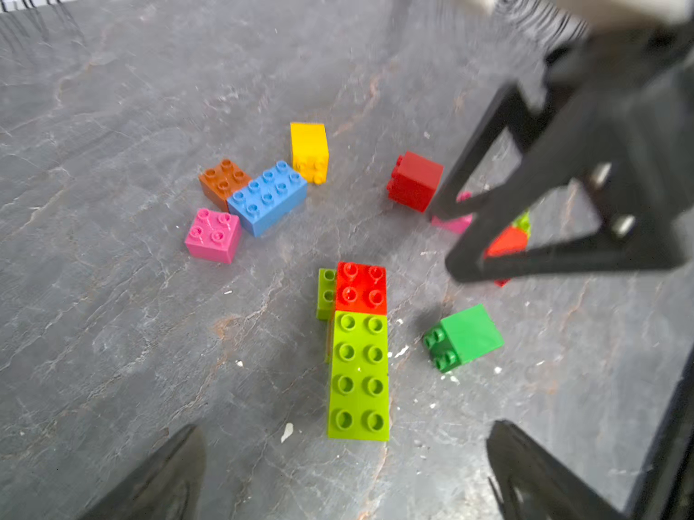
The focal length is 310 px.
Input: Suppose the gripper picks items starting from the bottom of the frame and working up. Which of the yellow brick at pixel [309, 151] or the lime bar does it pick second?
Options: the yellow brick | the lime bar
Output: the yellow brick
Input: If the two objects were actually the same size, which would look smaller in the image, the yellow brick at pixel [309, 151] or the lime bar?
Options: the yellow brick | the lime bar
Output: the yellow brick
